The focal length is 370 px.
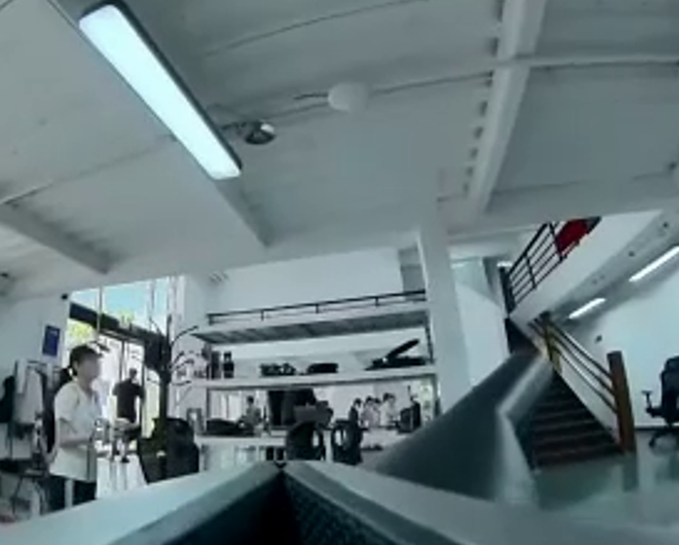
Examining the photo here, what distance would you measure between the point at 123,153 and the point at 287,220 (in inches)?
51.27

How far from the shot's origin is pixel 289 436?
1.547 m

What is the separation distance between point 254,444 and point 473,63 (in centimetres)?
241.1

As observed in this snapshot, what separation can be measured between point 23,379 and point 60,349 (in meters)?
0.521

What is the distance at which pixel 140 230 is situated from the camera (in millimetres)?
2691

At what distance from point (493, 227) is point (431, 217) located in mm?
460

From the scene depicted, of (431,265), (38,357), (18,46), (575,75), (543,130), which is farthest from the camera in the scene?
(38,357)

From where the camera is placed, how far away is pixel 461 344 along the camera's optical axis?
8.098ft

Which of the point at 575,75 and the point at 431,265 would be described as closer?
the point at 575,75

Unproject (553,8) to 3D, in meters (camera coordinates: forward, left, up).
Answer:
(1.362, -0.963, 1.110)

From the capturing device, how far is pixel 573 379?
480.7 cm

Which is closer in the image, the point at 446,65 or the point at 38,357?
the point at 446,65

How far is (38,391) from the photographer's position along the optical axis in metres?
3.061

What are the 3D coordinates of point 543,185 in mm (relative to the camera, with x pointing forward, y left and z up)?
(2707, -1543, 640)

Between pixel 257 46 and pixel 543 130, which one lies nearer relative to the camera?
pixel 257 46

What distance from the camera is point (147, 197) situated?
2299 millimetres

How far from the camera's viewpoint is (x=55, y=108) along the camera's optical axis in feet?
4.757

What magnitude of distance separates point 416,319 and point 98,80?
2.214m

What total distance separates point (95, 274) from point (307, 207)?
2.059m

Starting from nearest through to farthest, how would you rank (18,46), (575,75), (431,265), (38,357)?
(18,46)
(575,75)
(431,265)
(38,357)

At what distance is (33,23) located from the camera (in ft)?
3.359

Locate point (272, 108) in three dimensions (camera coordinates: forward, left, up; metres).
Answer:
(1.712, 0.307, 0.803)

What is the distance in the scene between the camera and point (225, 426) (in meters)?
2.381
